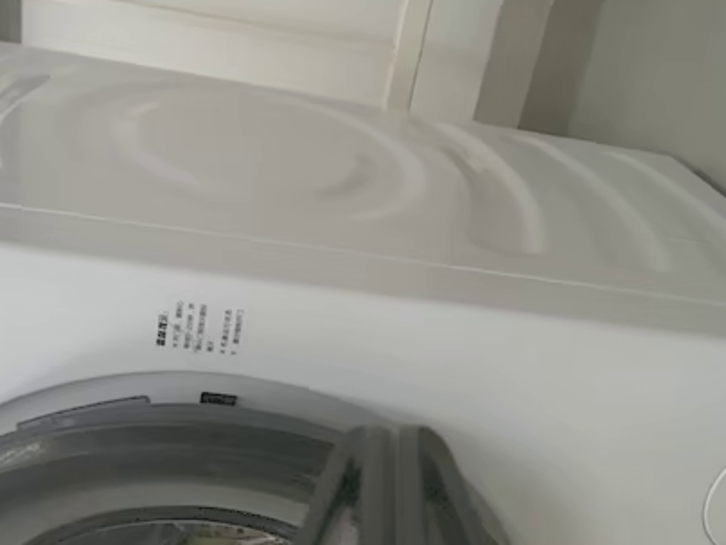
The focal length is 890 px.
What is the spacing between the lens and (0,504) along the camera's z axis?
1.519ft

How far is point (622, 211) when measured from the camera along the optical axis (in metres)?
0.641

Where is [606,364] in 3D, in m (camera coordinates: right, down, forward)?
(0.138, 0.052, 0.498)

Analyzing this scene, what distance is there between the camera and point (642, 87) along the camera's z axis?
102.5 cm

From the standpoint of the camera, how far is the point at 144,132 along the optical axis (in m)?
0.609

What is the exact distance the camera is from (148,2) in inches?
44.42

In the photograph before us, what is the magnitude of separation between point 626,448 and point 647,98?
23.11 inches

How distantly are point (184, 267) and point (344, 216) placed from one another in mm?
125

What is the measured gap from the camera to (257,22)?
1.134 m

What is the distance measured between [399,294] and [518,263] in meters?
0.094

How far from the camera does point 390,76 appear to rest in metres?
1.141

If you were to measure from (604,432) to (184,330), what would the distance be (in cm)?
25.3

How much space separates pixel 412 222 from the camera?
555 mm

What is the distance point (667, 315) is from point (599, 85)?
0.701 metres

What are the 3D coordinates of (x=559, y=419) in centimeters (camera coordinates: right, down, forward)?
(11.5, 8.6, 51.3)

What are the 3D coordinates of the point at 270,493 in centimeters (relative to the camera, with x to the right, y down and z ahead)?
(-4.8, 11.7, 46.4)

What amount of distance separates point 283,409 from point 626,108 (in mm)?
735

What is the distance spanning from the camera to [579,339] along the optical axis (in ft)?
1.605
